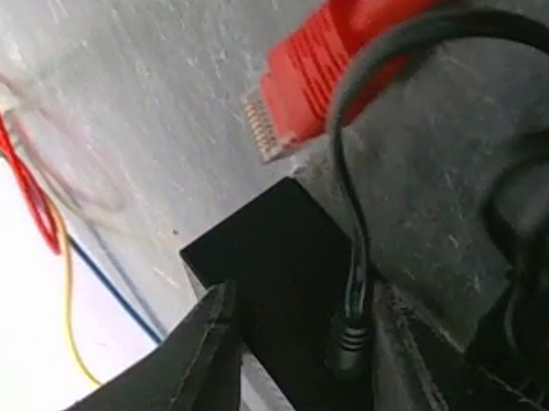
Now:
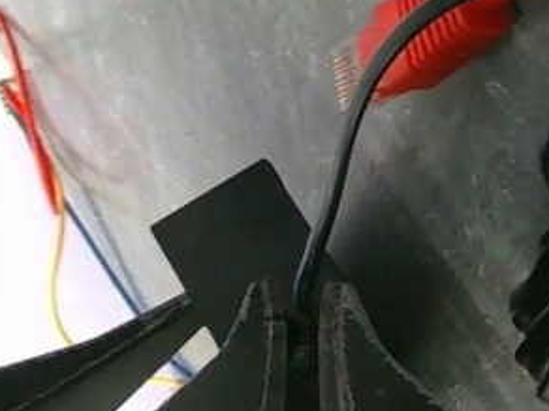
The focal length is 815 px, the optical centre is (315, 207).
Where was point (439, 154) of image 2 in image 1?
[402, 155]
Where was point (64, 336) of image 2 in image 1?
[88, 374]
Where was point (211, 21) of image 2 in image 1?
[143, 32]
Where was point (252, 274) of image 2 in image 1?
moved
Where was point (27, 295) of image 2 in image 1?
[47, 337]
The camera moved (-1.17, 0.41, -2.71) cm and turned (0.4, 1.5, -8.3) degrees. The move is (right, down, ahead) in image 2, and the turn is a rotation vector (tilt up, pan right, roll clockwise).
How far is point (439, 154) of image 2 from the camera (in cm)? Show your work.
Same point in image 1: (402, 155)
Lens distortion: small
With the camera's turn undone = (402, 155) rotated by (-0.4, -1.5, 8.3) degrees = (387, 172)
Shift in x = 387 − 439 = -52 px
Pixels from centre = 387 − 315 = 72 px
Depth = (focal length × move right − pixels from centre × move ahead) ÷ shift = (815 × (-1.17) − 72 × (-2.71)) ÷ (-52) = (-953.55 − (-195.12)) ÷ (-52) = -758.43 ÷ (-52) = 14.6 cm
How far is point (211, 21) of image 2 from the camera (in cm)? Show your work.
Same point in image 1: (143, 32)
Lens distortion: small
With the camera's turn undone = (143, 32) rotated by (-0.4, -1.5, 8.3) degrees = (148, 12)
Shift in x = 148 − 211 = -63 px
Pixels from centre = 148 − 315 = -167 px
Depth = (focal length × move right − pixels from centre × move ahead) ÷ shift = (815 × (-1.17) − (-167) × (-2.71)) ÷ (-63) = (-953.55 − 452.57) ÷ (-63) = -1406.12 ÷ (-63) = 22.3 cm
